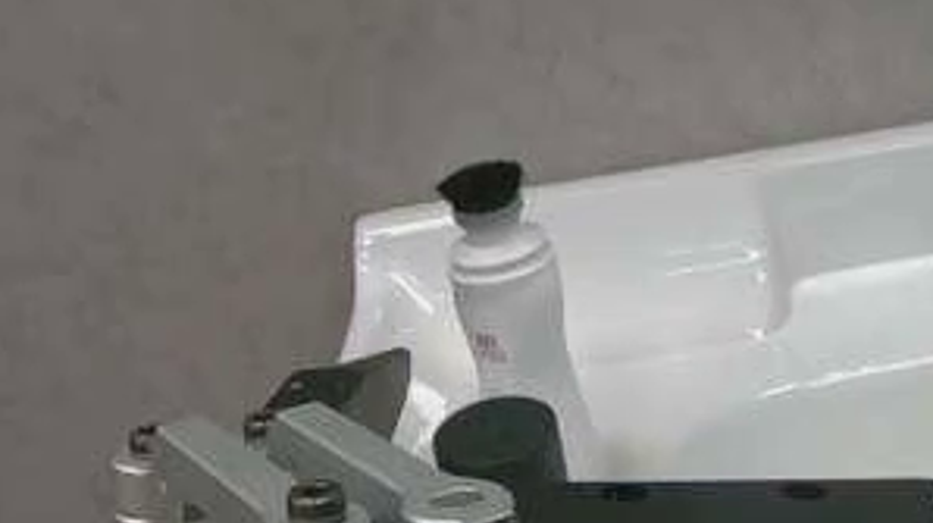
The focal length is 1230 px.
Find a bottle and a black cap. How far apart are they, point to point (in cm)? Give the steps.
Bottle: pixel (502, 261), depth ≈ 44.2 cm
Black cap: pixel (480, 186), depth ≈ 45.0 cm
Difference across the image ≈ 2.8 cm
Depth difference = 45.0 - 44.2 = 0.8 cm
Total distance = sqrt(difference across the image^2 + depth difference^2) = sqrt(2.8^2 + 0.8^2) = 2.9 cm
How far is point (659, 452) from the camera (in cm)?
55.0
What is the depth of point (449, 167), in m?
0.66
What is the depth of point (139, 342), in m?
0.68
